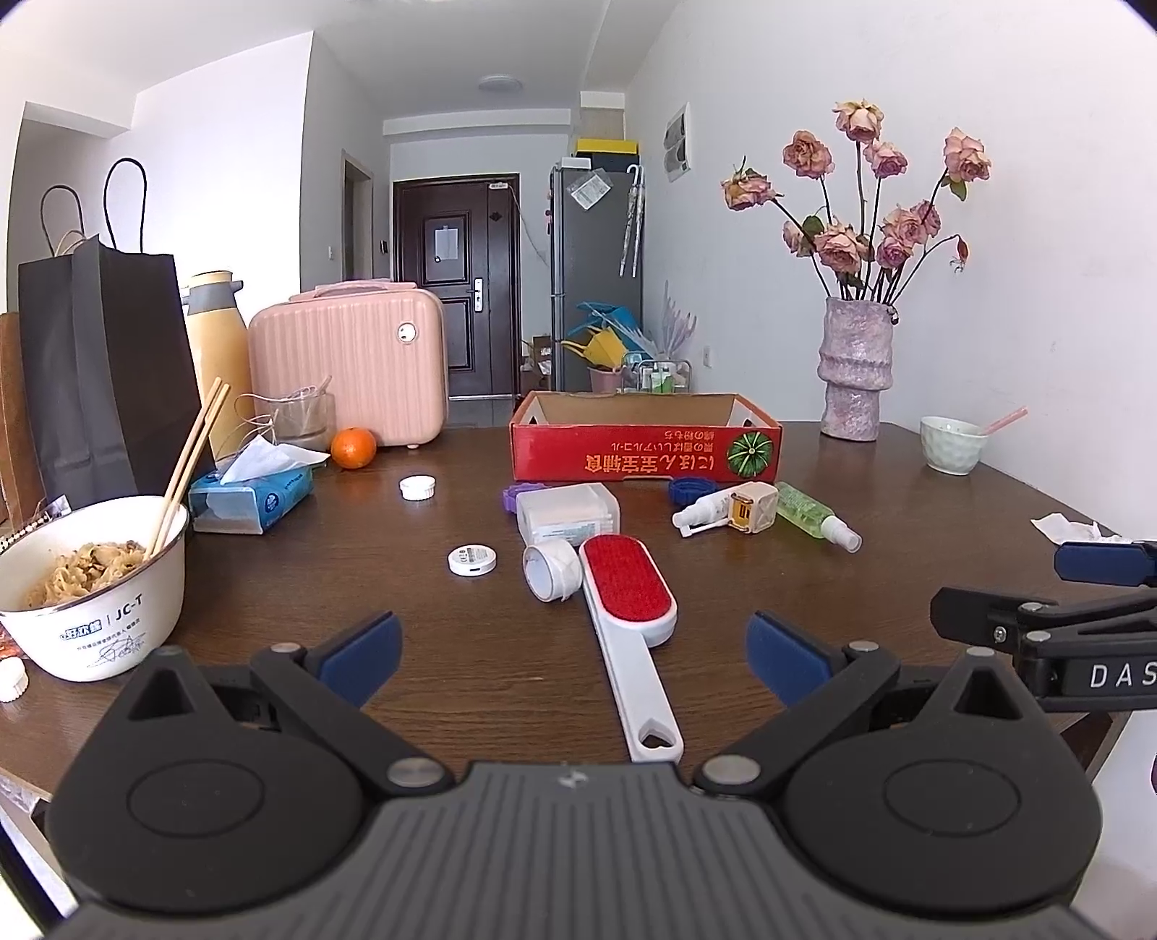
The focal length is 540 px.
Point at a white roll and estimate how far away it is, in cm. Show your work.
Location: (552, 566)
Edge pixels: (542, 541), (563, 599)
Size in the image = √((563 - 542)² + (599 - 541)²) = 62 px
Actual size ≈ 4.5 cm
Depth = focal length · actual size / size in the image = 540 · 4.5 / 62 = 39.2 cm
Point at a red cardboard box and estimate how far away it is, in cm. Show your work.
Location: (564, 439)
Edge pixels: (510, 436), (781, 440)
Size in the image = √((781 - 510)² + (440 - 436)²) = 271 px
Actual size ≈ 32.4 cm
Depth = focal length · actual size / size in the image = 540 · 32.4 / 271 = 64.6 cm
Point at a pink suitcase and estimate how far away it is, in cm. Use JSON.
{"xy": [371, 334], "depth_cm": 70.8}
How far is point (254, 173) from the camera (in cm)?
226.1
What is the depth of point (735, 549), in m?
0.474
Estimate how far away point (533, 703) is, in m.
0.296
